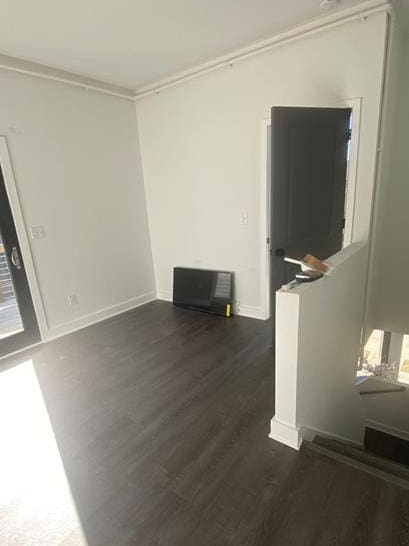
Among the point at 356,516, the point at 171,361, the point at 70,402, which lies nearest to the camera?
the point at 356,516

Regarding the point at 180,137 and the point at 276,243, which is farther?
the point at 180,137

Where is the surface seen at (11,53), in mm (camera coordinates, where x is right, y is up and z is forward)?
(-1712, 1924, 2869)

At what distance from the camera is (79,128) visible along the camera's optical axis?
355 cm

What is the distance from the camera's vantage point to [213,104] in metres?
3.51

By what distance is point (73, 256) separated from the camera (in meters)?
3.59

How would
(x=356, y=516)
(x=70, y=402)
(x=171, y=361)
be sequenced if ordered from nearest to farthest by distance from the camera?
(x=356, y=516) → (x=70, y=402) → (x=171, y=361)

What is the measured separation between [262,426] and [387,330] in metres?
2.45

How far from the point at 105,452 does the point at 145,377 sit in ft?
2.71

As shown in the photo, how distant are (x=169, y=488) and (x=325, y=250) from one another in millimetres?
2295

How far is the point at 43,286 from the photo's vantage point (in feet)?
11.0

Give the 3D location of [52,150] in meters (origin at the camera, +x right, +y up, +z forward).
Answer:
(-1.60, 1.27, 3.33)

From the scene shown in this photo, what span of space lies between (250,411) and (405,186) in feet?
9.11

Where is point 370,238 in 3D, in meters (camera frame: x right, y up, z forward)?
(1.51, 0.30, 2.87)

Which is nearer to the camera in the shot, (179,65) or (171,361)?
(171,361)

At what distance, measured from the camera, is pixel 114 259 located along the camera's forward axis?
4.04 m

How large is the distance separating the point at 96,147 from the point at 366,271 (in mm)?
3253

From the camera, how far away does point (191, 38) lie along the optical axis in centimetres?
282

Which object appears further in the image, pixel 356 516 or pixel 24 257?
pixel 24 257

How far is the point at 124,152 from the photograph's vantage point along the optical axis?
160 inches

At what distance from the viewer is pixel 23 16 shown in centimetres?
230

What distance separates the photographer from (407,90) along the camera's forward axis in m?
3.13

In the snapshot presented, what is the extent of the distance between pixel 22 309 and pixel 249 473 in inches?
110
